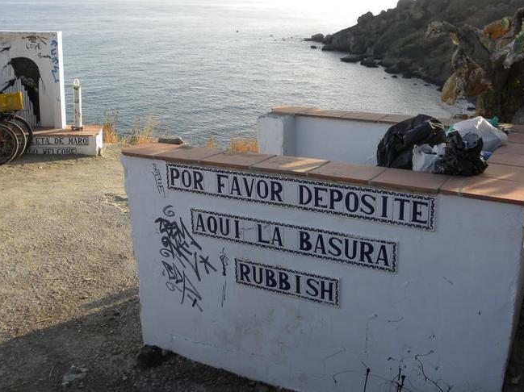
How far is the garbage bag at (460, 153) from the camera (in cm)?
344.5
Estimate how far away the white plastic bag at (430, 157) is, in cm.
371.9
